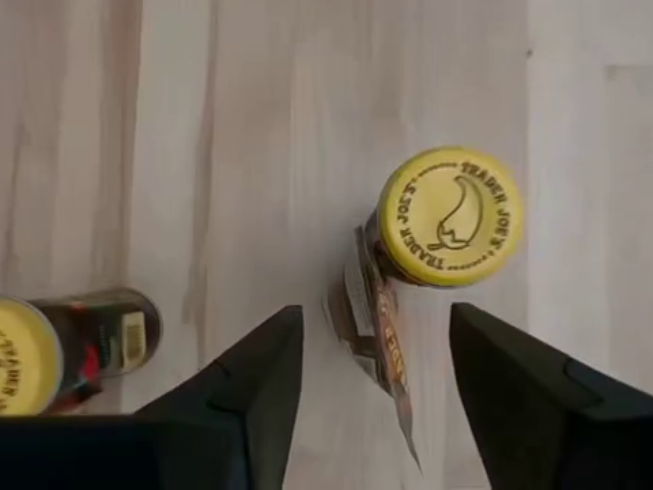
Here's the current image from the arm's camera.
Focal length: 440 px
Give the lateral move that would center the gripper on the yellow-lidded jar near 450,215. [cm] 3 centimeters to the right or so.
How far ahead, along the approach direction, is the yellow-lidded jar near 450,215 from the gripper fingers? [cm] That'd be 5 centimeters.
